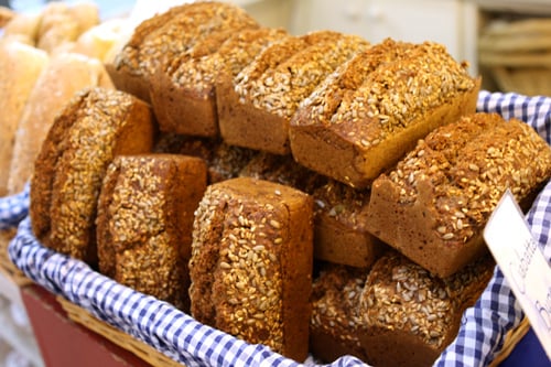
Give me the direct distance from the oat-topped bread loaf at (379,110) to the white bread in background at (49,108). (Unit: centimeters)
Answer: ~46.9 cm
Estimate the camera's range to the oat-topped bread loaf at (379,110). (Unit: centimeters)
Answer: It's 90.7 cm away.
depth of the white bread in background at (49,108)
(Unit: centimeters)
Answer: Around 120.1 cm.
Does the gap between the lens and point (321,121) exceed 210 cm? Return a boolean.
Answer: False
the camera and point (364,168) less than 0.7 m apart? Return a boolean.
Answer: False
